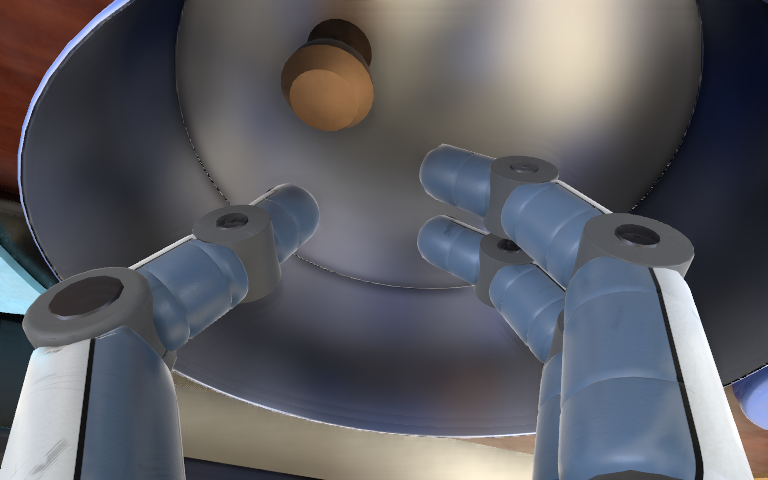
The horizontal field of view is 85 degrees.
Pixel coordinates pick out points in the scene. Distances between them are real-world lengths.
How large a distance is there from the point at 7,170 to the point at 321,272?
0.524 feet

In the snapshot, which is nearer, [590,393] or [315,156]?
[590,393]

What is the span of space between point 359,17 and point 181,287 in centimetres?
9.8

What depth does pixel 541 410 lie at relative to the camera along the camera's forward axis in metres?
0.080

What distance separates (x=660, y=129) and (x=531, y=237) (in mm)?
103

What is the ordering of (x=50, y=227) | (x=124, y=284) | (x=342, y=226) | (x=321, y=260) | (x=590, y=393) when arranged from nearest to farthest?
(x=590, y=393) < (x=124, y=284) < (x=50, y=227) < (x=342, y=226) < (x=321, y=260)

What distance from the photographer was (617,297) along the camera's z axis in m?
0.062

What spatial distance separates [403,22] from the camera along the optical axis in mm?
133

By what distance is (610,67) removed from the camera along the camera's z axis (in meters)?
0.138

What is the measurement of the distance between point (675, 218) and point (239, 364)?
0.184m

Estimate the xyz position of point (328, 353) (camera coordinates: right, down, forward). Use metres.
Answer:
(-0.028, 0.057, 0.211)

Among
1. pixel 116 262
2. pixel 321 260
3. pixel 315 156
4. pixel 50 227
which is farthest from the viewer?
pixel 321 260

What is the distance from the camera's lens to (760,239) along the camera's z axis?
0.118 meters

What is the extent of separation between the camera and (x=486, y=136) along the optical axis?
16.3cm

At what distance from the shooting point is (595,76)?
0.141 metres

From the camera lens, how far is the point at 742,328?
0.125 metres

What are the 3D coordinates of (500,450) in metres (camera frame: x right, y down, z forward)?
(0.145, 0.262, 0.524)

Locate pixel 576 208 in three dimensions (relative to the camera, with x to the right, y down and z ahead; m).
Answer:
(0.038, -0.006, 0.084)

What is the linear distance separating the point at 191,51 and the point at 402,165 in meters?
0.087

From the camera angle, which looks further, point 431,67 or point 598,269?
point 431,67

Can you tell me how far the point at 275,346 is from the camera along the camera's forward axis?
0.650 ft

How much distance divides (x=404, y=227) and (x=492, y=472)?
16.88 inches

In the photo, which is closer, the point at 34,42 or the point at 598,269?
the point at 598,269
